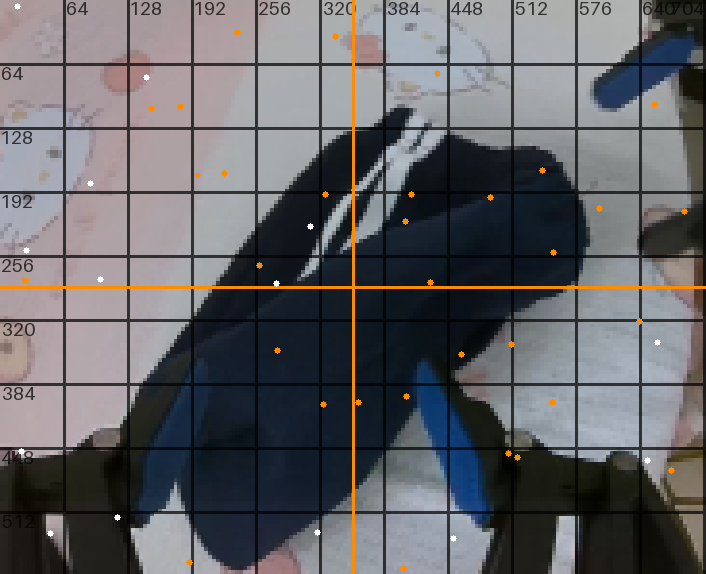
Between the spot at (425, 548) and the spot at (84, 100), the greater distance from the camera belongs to the spot at (84, 100).
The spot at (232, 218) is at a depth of 26.7 cm.
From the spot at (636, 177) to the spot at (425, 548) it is 24.0 cm.
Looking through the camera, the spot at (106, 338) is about 26.2 cm away.
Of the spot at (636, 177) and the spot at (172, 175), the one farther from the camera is the spot at (172, 175).
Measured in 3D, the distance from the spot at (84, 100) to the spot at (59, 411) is 30.0 cm.
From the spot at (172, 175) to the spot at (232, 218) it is 8.5 cm.
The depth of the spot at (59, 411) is 25.1 cm.
